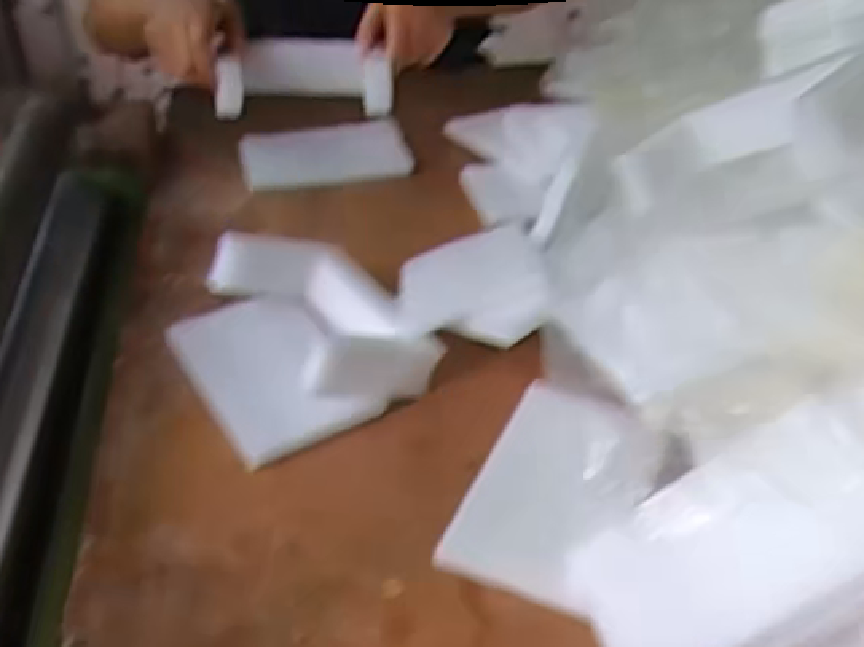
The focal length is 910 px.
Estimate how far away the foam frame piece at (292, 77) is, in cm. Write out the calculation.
Opposite edges: (215, 78), (393, 77)
Real span ≈ 18.2 cm
Span in the image = √((393 - 215)² + (78 - 77)²) = 178 px
Depth = focal length × real span / span in the image = 910 × 18.2 / 178 = 93.0 cm
